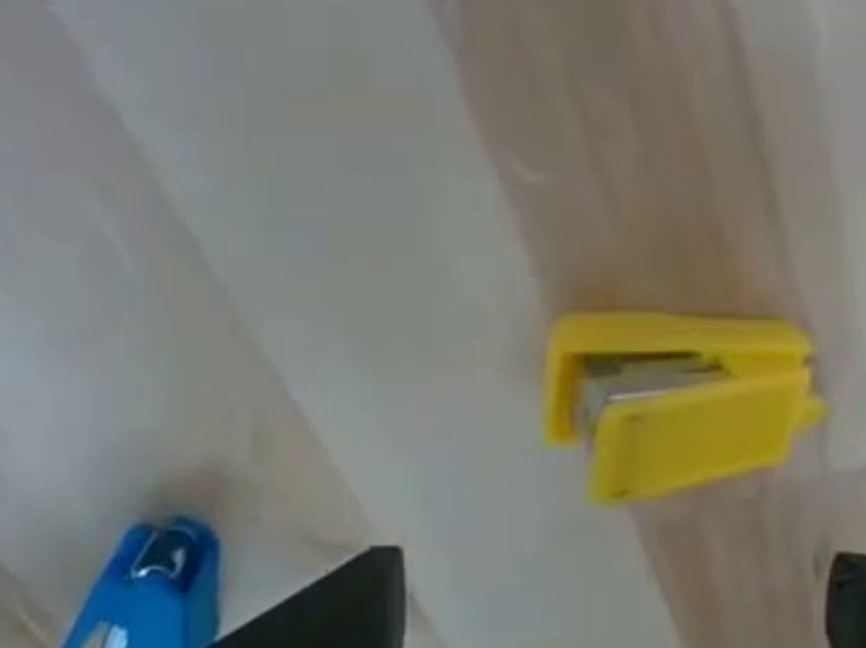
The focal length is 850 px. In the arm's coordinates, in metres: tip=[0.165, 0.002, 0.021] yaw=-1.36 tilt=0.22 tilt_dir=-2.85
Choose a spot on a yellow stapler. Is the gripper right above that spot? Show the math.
Yellow stapler: pixel (680, 407)
Going straight down, the gripper lands at: (616, 522)
Gap right in the picture ≈ 0.008 m
Gap up in the picture ≈ 0.017 m
Picture right, in the arm's axes = (cos(yaw), sin(yaw)) = (cos(-1.36), sin(-1.36)) = (0.209, -0.978)
Picture up, in the arm's axes = (-sin(yaw), cos(yaw)) = (0.978, 0.209)
Move = gap right × picture right + gap up × picture up = 0.008 × (0.209, -0.978) + 0.017 × (0.978, 0.209) = (0.018, -0.004) m
New position = tip + move = (0.165, 0.002) + (0.018, -0.004) = (0.183, -0.002) m
Length of the move = √(0.018² + (-0.004)²) = 0.018 m
Lined up (within 0.02 m)? 0.018 < 0.02, so yes
